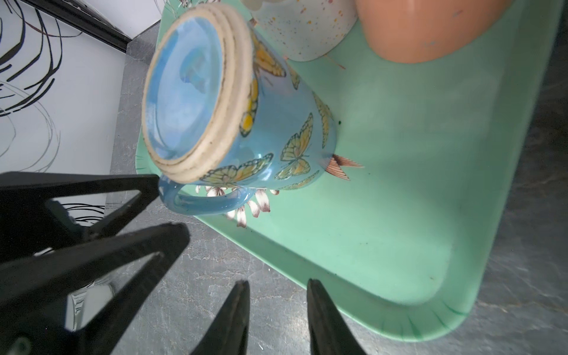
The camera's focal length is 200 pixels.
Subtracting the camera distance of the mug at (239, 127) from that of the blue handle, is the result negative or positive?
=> positive
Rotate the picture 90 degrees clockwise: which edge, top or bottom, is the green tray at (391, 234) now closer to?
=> bottom
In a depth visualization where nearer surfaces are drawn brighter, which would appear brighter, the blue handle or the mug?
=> the mug
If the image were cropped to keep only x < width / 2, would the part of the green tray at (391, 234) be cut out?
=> yes
